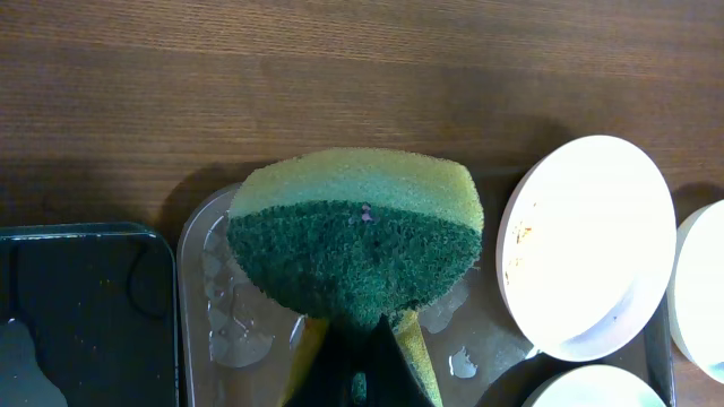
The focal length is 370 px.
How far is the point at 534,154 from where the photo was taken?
326 millimetres

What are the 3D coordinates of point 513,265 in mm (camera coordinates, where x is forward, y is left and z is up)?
(297, -121, -50)

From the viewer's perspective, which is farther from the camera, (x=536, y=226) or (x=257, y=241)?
(x=536, y=226)

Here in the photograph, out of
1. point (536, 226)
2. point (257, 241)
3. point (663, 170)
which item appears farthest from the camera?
point (663, 170)

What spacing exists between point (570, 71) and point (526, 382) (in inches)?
11.22

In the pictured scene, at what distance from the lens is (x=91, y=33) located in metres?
0.23

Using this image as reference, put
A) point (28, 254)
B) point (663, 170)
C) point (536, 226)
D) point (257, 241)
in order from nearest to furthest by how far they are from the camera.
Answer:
1. point (257, 241)
2. point (28, 254)
3. point (536, 226)
4. point (663, 170)

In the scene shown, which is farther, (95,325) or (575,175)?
(575,175)

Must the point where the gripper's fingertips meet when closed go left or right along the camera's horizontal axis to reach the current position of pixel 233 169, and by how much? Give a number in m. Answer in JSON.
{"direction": "left", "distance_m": 0.089}

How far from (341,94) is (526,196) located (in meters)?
0.16

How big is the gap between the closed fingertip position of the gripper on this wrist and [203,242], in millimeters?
180

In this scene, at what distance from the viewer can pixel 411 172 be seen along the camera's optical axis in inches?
3.45

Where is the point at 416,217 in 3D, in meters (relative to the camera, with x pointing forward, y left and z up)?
(0.080, -0.012, -0.003)

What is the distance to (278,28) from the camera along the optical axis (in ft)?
0.88

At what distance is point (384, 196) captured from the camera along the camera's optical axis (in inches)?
3.21

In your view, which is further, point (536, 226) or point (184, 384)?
point (536, 226)

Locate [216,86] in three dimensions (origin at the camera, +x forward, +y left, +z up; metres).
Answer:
(0.253, 0.102, 0.081)

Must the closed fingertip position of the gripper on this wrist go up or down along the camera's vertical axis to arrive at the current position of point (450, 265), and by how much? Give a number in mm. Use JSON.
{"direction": "up", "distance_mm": 20}

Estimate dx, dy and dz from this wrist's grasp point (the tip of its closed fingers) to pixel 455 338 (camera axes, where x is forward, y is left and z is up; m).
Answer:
(0.200, -0.075, -0.075)

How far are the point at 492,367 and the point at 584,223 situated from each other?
150mm

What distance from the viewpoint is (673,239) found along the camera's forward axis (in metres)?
0.33

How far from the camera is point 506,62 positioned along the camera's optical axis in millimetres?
323

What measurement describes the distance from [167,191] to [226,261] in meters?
0.06

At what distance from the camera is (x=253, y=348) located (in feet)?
0.82

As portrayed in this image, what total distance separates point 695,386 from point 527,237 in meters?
0.26

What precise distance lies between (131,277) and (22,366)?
0.07 meters

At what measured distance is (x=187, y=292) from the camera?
0.23m
